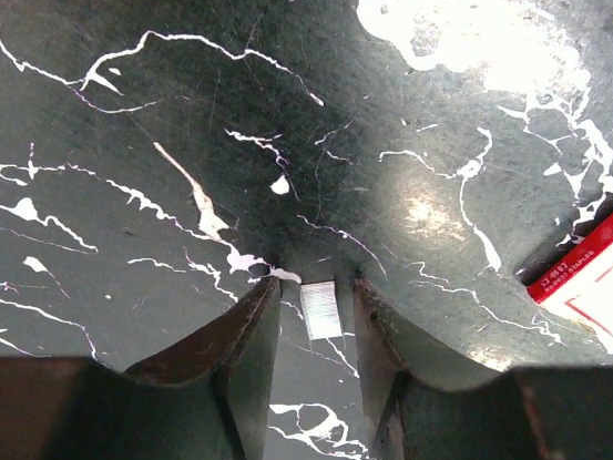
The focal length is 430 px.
What distance separates point (598,47) from point (336,77) in inches? Number only. 2.8
depth of point (336,77)
Report lengths in inches. Number only. 4.7
Please tell me whether point (163,176) or point (419,346) is farther from the camera. point (163,176)
What's the distance to point (210,163) from the camera position in inches? Number only. 5.2
the depth at point (153,292) in inches? Number only. 6.1
Compare the depth of point (305,402) and point (598,47); which is closer to the camera? point (598,47)
How far from point (419,346) is point (210,163) in inches? Number only. 3.2
